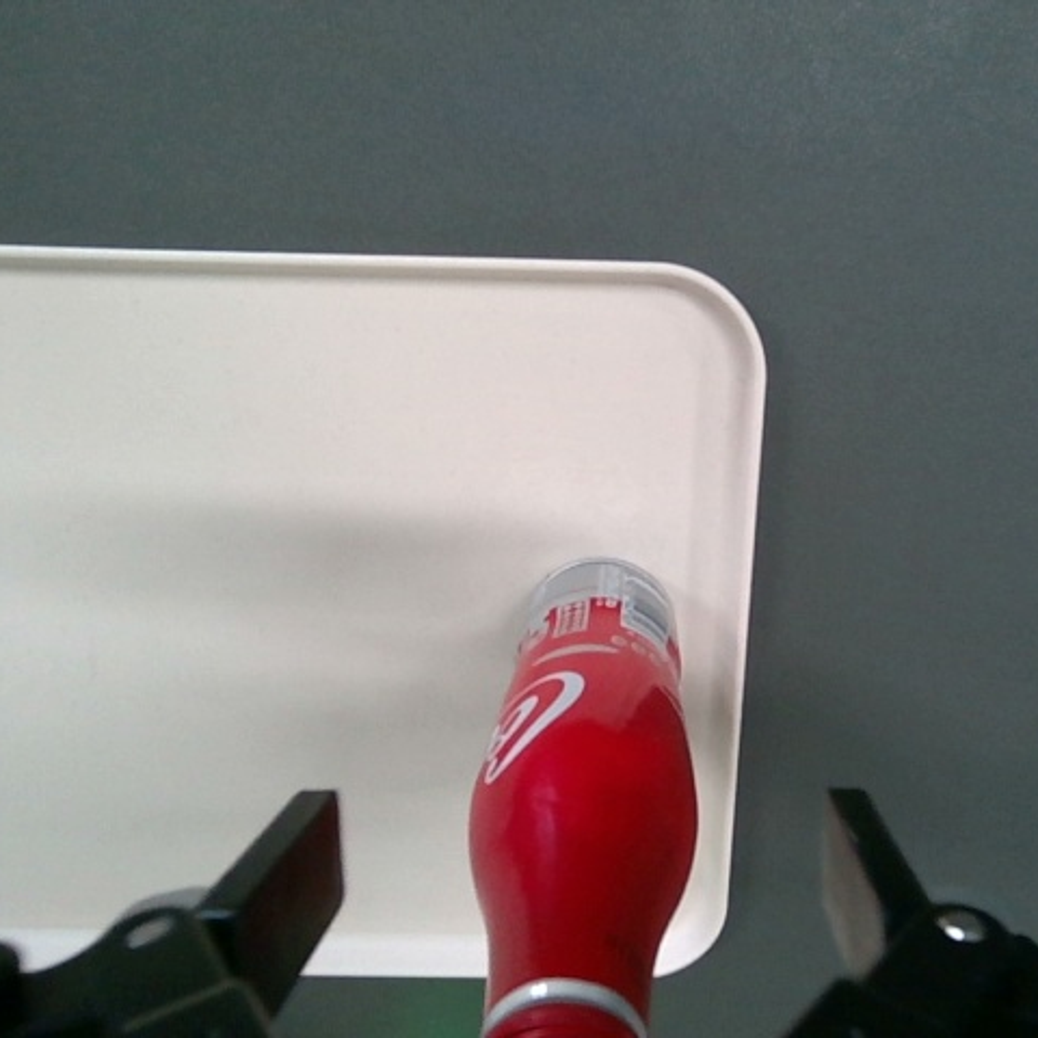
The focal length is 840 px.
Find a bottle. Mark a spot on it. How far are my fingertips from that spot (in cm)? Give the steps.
Where the fingertips would meet: at (573, 806), depth ≈ 15.5 cm
Bottle: at (582, 779), depth ≈ 15.0 cm
Forward = object depth − fingertip depth = 15.0 − 15.5 = -0.5 cm
Right of the fingertips ≈ 0.2 cm
Down from the fingertips ≈ -0.7 cm
Total distance = √(forward² + right² + down²) = √((-0.5)² + 0.2² + (-0.7)²) = 0.9 cm
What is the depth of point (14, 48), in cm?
23.4
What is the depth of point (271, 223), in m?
0.25
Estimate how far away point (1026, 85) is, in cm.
24.4
